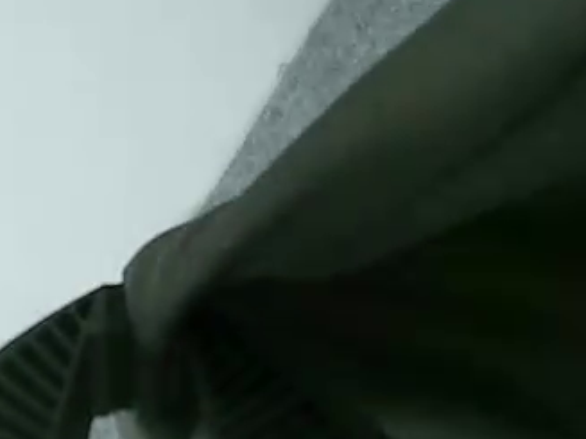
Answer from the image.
Estimate the extra distance from the camera to pixel 239,133 compared with pixel 88,371. Give it in cm. Use a full sentence.
In this image, pixel 239,133 is behind pixel 88,371 by roughly 30.9 centimetres.
Estimate the extra distance from the camera to pixel 151,108 compared with pixel 167,373. Give it in cm. Use a full sentence.
In this image, pixel 151,108 is behind pixel 167,373 by roughly 26.9 centimetres.
Estimate the extra distance from the camera to pixel 113,201 compared with pixel 101,4. Give it in cm. Use a full sentence.
In this image, pixel 113,201 is behind pixel 101,4 by roughly 6.7 centimetres.
camera to pixel 133,353 distance pls
Give it in cm. Use a full sentence.
Looking through the camera, pixel 133,353 is about 12.2 centimetres away.
how far pixel 133,353 from pixel 88,371
Give it in cm. Use a full sentence.
Between pixel 133,353 and pixel 88,371, the distance is 1.0 centimetres.
